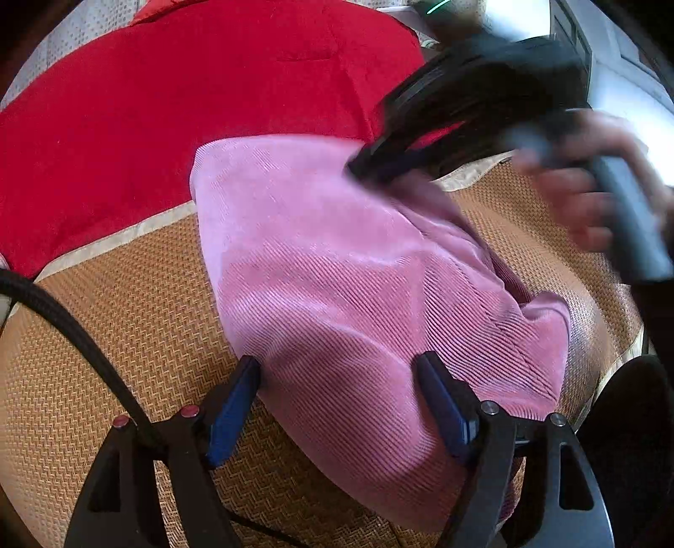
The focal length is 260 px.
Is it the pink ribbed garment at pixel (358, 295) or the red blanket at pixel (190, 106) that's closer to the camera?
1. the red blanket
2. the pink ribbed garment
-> 2. the pink ribbed garment
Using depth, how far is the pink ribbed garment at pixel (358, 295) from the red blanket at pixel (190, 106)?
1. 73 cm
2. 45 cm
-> 2. 45 cm
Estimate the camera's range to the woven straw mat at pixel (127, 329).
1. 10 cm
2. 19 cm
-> 2. 19 cm
